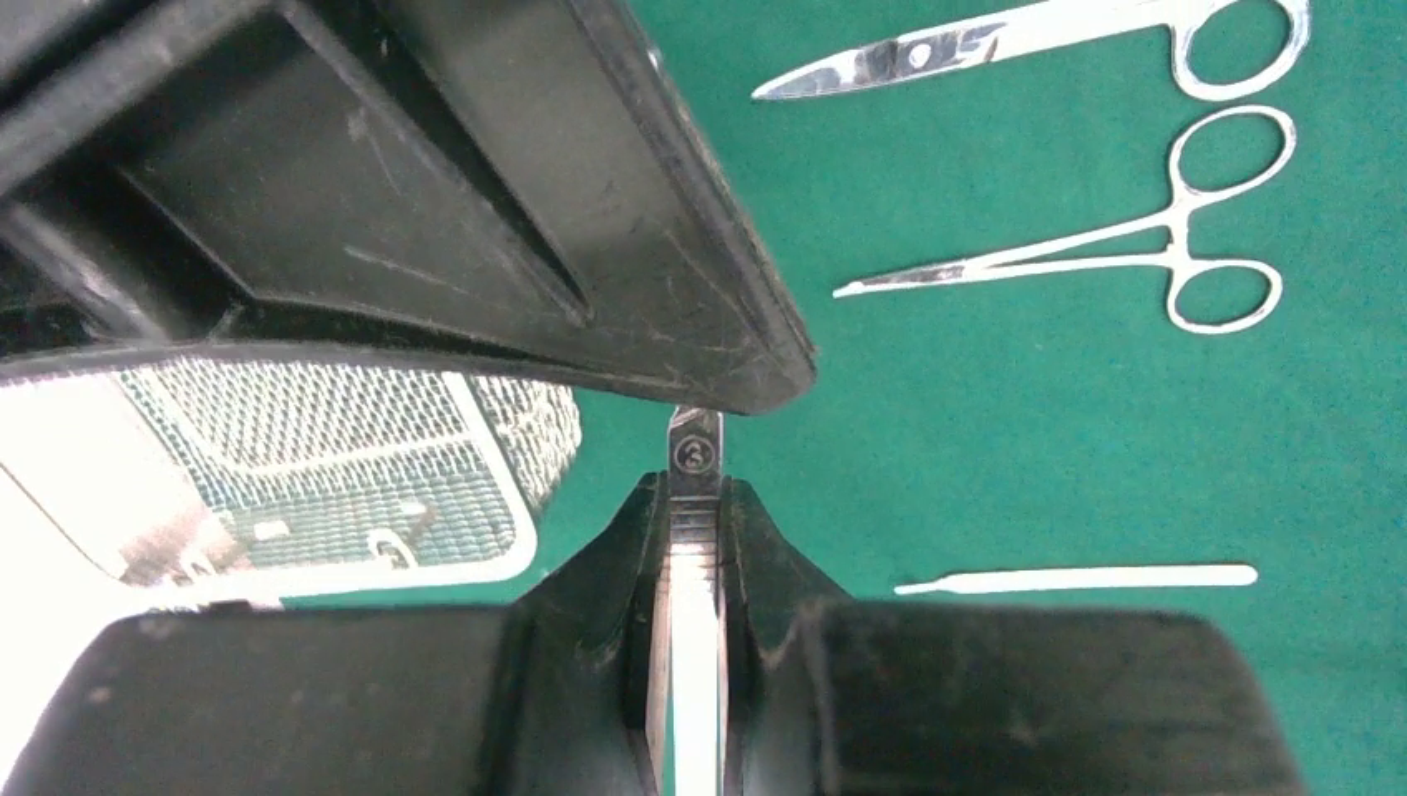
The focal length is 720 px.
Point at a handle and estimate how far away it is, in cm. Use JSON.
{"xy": [1198, 266], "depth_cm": 20.6}
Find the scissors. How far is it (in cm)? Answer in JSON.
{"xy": [1009, 264], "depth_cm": 22.0}
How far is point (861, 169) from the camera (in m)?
0.216
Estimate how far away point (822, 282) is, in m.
0.238
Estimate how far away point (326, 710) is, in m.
0.030
